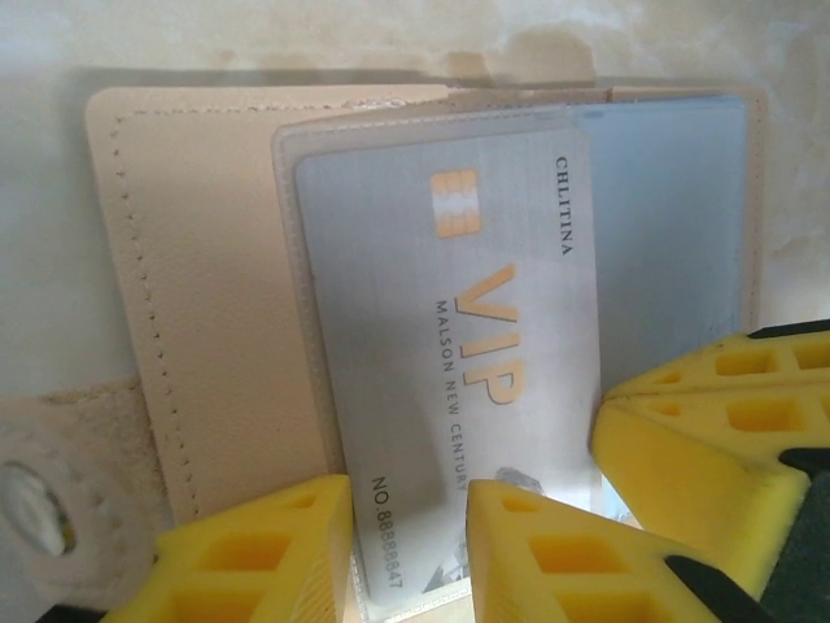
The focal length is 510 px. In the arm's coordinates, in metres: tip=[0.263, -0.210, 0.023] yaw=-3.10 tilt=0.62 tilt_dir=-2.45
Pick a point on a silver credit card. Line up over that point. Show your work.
Silver credit card: pixel (441, 351)
Spot straight below the gripper: (406, 498)
Offset right in the picture ≈ 0.007 m
Offset up in the picture ≈ 0.027 m
Picture right, in the arm's axes = (cos(yaw), sin(yaw)) = (cos(-3.10), sin(-3.10)) = (-0.999, -0.042)
Picture up, in the arm's axes = (-sin(yaw), cos(yaw)) = (0.042, -0.999)
Move = offset right × picture right + offset up × picture up = 0.007 × (-0.999, -0.042) + 0.027 × (0.042, -0.999) = (-0.006, -0.027) m
New position = tip + move = (0.263, -0.210) + (-0.006, -0.027) = (0.257, -0.237) m
Length of the move = √((-0.006)² + (-0.027)²) = 0.028 m
Lined up to begin with (within 0.02 m)? 0.028 ≥ 0.02, so no
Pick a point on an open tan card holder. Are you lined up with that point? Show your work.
Open tan card holder: pixel (195, 260)
Spot straight below the gripper: (406, 498)
Offset right in the picture ≈ -0.034 m
Offset up in the picture ≈ 0.043 m
Picture right, in the arm's axes = (cos(yaw), sin(yaw)) = (cos(-3.10), sin(-3.10)) = (-0.999, -0.042)
Picture up, in the arm's axes = (-sin(yaw), cos(yaw)) = (0.042, -0.999)
Move = offset right × picture right + offset up × picture up = -0.034 × (-0.999, -0.042) + 0.043 × (0.042, -0.999) = (0.036, -0.042) m
New position = tip + move = (0.263, -0.210) + (0.036, -0.042) = (0.299, -0.252) m
Length of the move = √(0.036² + (-0.042)²) = 0.055 m
Lined up (within 0.02 m)? 0.055 ≥ 0.02, so no
